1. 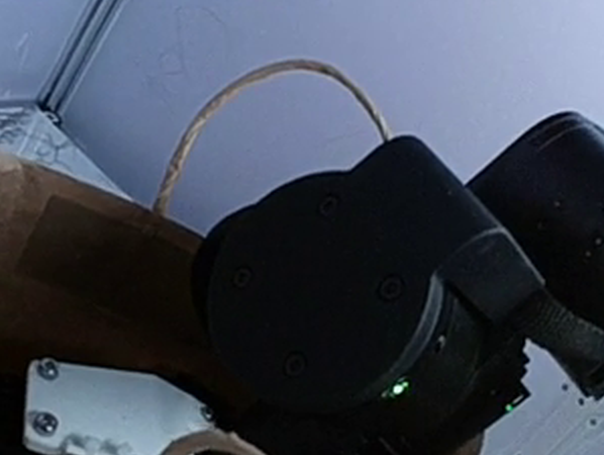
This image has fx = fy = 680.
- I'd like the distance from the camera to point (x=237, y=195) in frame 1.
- 35.3 inches
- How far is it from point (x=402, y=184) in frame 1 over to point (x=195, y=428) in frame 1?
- 4.6 inches
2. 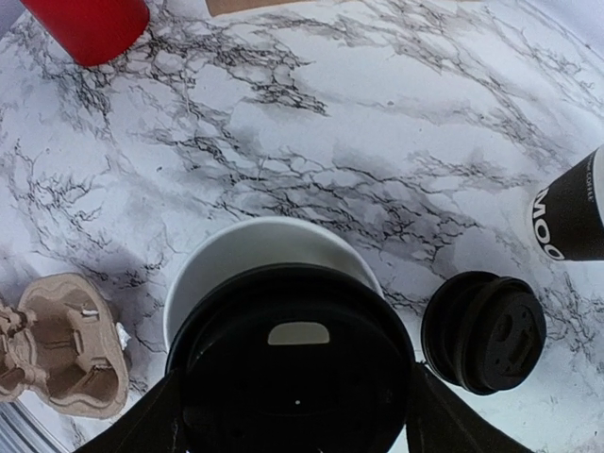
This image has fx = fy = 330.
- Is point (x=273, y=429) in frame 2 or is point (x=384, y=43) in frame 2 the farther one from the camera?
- point (x=384, y=43) in frame 2
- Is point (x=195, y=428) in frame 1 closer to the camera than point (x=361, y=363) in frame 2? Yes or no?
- no
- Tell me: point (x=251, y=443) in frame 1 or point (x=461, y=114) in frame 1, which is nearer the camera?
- point (x=251, y=443) in frame 1
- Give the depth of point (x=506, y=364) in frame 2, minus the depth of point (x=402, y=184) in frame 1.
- 0.9 inches
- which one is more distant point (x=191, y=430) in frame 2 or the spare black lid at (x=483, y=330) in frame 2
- the spare black lid at (x=483, y=330) in frame 2
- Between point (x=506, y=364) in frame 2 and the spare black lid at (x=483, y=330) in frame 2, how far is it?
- 1.6 inches
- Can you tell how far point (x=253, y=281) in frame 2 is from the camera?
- 3.8 inches
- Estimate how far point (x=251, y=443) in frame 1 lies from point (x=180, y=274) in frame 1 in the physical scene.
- 3.0 inches
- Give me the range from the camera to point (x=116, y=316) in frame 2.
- 8.9 inches
